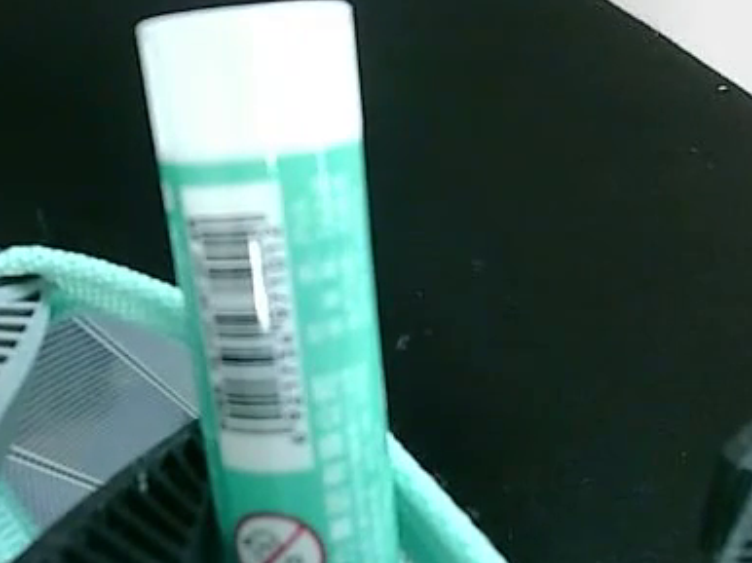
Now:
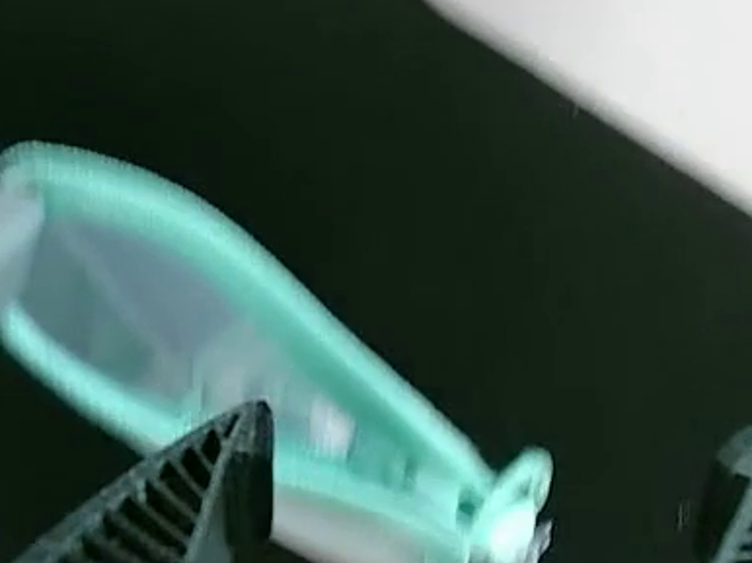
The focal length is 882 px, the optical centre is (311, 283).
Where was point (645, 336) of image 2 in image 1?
out of view
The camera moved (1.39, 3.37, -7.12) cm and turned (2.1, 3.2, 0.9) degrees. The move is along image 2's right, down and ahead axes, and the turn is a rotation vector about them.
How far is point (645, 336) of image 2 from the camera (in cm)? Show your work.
Same point in image 1: out of view, so can't triangulate
Estimated depth ≈ 43.3 cm
